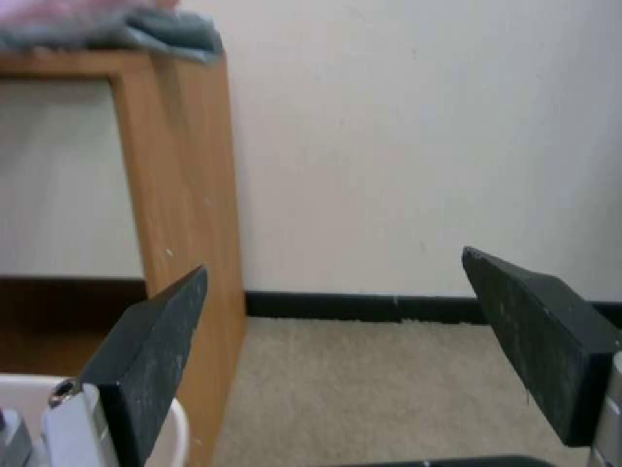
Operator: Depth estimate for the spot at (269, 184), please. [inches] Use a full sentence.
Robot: The distance between the lens and the spot at (269, 184) is 27.4 in.
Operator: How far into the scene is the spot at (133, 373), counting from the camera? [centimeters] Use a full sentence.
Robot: The spot at (133, 373) sits 7.9 cm from the camera.
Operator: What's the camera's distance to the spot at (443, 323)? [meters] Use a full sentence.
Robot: Seen from the camera, the spot at (443, 323) lies at a depth of 0.783 m.
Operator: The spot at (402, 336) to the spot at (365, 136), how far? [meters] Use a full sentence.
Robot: The distance separating the spot at (402, 336) and the spot at (365, 136) is roughly 0.357 m.
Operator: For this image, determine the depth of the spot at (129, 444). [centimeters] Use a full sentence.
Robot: In this image, the depth of the spot at (129, 444) is roughly 7.7 cm.
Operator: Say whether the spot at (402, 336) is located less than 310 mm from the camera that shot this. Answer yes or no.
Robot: no
